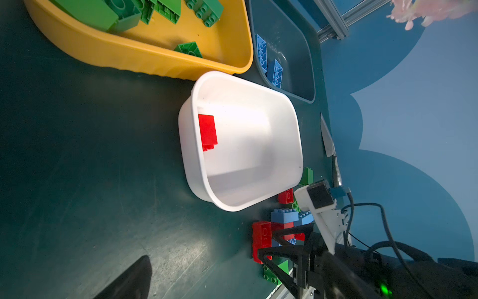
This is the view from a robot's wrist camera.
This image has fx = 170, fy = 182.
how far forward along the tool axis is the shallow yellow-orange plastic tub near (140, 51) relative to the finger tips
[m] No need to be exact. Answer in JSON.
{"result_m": 0.11}
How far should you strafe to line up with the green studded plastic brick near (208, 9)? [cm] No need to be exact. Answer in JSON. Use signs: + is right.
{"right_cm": -4}
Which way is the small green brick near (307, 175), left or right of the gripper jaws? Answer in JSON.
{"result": "right"}
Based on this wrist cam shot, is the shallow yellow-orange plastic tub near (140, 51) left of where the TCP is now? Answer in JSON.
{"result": true}
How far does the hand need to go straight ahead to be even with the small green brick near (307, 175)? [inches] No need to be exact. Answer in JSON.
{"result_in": 12}
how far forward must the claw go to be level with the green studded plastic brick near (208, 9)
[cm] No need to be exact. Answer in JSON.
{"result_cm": 26}
